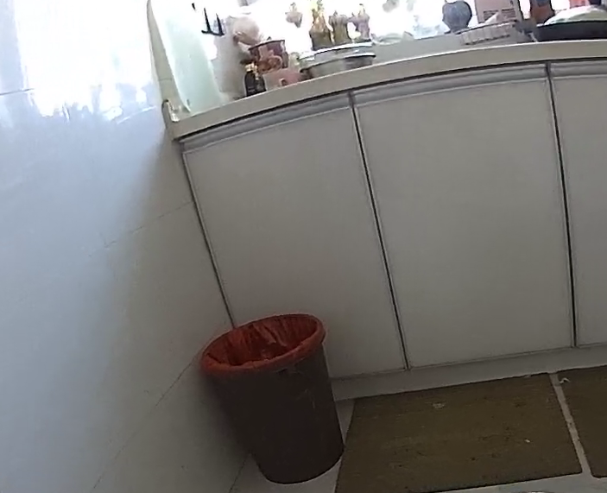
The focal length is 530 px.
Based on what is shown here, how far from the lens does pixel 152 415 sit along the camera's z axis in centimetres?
89.9

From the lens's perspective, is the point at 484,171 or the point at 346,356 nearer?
the point at 484,171

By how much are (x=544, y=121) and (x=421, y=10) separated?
0.749m

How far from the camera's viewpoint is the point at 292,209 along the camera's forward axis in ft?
3.817

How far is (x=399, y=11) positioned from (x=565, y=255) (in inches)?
37.53

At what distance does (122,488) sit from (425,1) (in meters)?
1.527

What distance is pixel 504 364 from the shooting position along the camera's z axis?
116.7cm

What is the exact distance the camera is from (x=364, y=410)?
123.3 cm

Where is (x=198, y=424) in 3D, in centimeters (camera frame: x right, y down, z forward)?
(-22.4, 35.0, 103.4)

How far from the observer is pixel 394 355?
121.1 cm

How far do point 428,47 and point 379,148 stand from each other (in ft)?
2.036

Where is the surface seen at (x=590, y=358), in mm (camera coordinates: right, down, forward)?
(672, 244, 1106)

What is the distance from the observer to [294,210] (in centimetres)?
116.4

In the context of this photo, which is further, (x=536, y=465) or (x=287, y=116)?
(x=287, y=116)

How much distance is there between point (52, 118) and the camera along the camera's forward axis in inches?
31.25

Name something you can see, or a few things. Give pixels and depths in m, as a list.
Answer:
- bin [277,395]: 0.985 m

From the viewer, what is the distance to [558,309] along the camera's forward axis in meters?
1.082
